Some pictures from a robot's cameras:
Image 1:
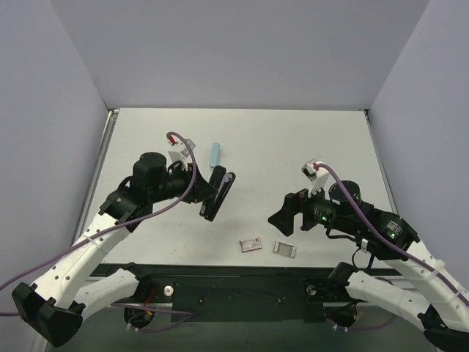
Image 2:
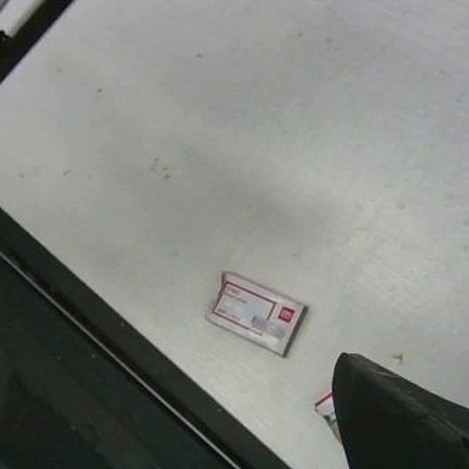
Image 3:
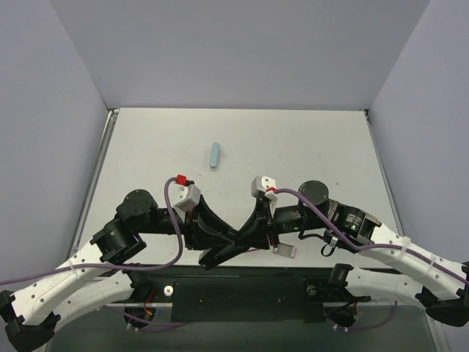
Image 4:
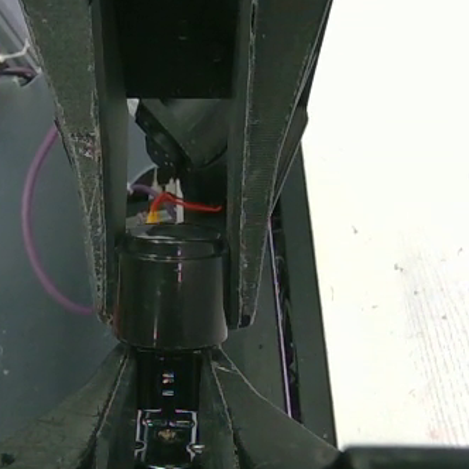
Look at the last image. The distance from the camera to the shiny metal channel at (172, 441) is 128 millimeters.
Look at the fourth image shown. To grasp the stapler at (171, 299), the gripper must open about 24 millimeters.
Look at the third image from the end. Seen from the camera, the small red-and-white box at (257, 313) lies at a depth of 406 millimeters.
